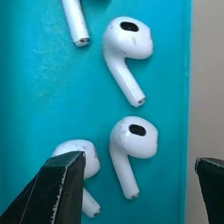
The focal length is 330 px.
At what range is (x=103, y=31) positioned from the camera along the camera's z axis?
135 mm

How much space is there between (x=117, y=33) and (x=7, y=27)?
0.045 m

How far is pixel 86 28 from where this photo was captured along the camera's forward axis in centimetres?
13.1

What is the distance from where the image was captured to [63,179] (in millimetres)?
78

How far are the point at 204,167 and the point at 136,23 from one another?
59 millimetres

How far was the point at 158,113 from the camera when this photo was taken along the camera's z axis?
0.441ft

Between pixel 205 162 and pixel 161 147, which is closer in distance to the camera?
pixel 205 162

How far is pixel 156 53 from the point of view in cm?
13.4

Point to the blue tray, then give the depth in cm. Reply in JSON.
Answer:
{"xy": [15, 70], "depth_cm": 13.4}

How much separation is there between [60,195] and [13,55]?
82mm

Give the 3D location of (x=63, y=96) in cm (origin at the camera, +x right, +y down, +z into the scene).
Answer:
(-2.0, -0.6, 13.6)

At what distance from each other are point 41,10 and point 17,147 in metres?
0.056

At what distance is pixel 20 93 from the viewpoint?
0.443 ft

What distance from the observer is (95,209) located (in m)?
0.133

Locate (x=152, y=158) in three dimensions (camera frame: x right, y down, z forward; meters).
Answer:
(0.017, 0.020, 0.134)

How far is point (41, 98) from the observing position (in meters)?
0.135

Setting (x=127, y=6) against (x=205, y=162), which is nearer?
(x=205, y=162)
